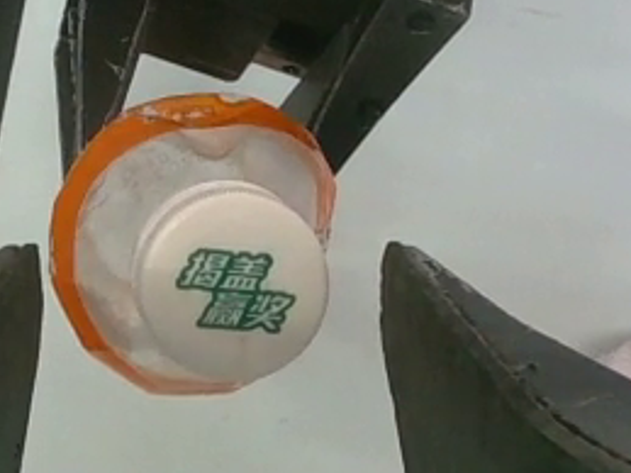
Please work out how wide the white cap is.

~0.031 metres

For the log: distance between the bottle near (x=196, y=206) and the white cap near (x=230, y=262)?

~0.011 metres

